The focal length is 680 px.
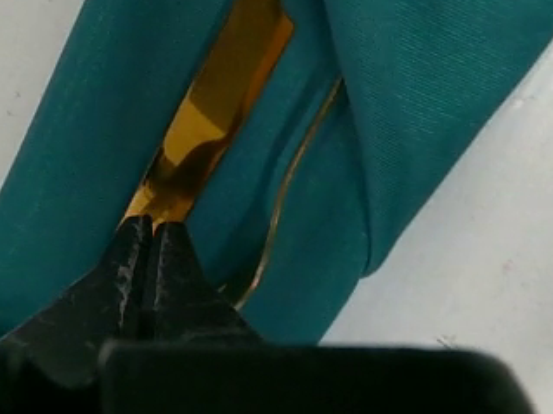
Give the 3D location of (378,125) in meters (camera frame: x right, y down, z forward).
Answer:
(0.020, -0.017, 0.140)

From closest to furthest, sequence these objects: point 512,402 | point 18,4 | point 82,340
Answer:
point 512,402
point 82,340
point 18,4

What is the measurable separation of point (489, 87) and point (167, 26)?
6.7 centimetres

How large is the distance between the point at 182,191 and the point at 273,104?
31 mm

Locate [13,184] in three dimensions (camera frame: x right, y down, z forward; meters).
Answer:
(-0.065, -0.005, 0.163)

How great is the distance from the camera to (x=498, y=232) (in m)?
0.170

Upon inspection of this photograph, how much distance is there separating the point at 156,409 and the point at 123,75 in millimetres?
125

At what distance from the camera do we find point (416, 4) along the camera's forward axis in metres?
0.131

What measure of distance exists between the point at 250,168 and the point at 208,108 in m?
0.018

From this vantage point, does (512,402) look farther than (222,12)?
No

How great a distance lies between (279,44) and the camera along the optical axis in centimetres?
14.8

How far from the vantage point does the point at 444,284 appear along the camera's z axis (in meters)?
0.177

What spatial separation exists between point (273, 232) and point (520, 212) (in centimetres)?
5.8

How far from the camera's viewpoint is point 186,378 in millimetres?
34

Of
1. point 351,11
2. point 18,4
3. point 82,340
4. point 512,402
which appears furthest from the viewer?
point 18,4

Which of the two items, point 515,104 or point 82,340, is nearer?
point 82,340

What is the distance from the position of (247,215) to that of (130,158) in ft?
0.103

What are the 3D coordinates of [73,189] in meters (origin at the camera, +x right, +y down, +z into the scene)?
(-0.050, -0.004, 0.162)

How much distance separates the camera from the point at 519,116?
0.518ft

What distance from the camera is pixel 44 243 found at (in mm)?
169

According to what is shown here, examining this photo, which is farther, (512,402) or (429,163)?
(429,163)

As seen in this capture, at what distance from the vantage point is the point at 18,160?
161mm

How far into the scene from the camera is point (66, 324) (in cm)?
8.5
